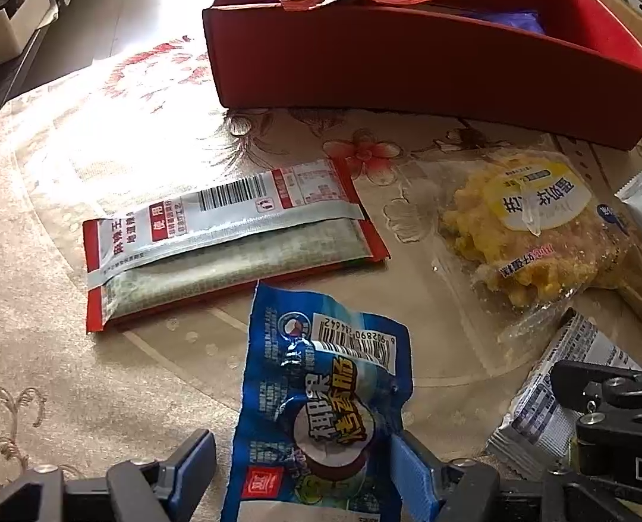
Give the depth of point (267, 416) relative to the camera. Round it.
It's 13 cm away.
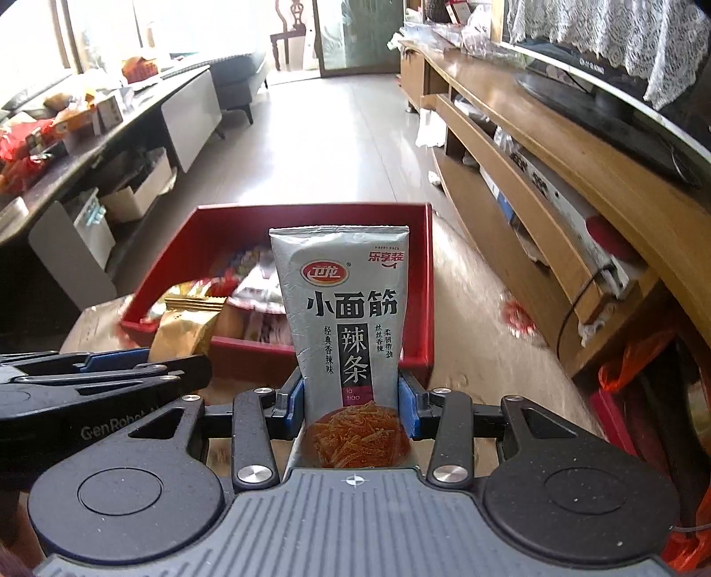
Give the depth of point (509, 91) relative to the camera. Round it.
It's 52 cm away.
